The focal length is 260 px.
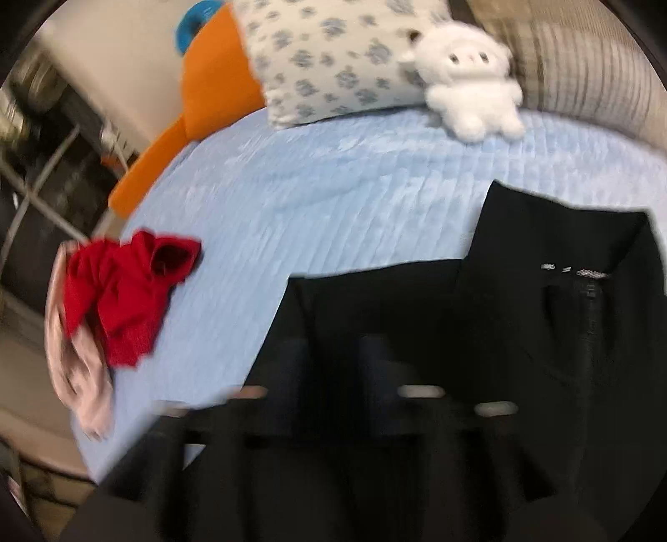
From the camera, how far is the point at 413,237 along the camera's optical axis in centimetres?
21.3

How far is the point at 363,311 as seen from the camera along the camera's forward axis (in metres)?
0.17

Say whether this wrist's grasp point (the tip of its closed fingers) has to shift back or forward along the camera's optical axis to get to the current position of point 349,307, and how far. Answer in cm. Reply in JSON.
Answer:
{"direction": "forward", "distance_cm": 5.1}

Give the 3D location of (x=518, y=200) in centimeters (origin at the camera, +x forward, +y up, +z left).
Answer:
(15.5, 6.0, -14.3)

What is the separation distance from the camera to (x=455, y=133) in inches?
9.69

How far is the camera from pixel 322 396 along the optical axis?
156 mm

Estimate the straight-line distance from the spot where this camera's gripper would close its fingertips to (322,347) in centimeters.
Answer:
4.6

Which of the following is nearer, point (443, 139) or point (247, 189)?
point (443, 139)

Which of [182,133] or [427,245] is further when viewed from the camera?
[182,133]

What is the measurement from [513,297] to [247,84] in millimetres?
724

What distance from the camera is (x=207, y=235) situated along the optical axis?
372 mm

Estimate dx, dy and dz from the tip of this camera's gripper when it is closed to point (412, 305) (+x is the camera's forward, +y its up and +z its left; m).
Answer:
(0.035, 0.017, -0.051)

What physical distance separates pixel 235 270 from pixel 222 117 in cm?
63.4

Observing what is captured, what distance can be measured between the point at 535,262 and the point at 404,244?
0.11 meters

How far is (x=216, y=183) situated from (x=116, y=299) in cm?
30.2

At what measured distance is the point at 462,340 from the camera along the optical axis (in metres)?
0.14

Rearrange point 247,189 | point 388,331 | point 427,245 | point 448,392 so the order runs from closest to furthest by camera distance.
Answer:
point 448,392 < point 388,331 < point 427,245 < point 247,189

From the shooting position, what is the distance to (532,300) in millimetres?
122

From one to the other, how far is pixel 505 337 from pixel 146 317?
1.410ft

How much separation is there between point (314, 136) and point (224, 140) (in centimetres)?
39.0

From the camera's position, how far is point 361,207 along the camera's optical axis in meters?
0.26

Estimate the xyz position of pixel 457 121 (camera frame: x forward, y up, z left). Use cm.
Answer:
(23.5, 18.2, -14.4)

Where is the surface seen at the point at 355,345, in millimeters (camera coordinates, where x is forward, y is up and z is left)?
(164, -45, -14)

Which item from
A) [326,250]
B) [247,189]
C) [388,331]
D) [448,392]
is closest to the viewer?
[448,392]

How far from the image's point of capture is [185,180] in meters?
0.58

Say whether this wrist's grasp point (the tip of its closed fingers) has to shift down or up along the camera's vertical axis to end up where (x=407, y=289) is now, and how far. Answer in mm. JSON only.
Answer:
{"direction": "up", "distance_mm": 28}

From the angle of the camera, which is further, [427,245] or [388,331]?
[427,245]
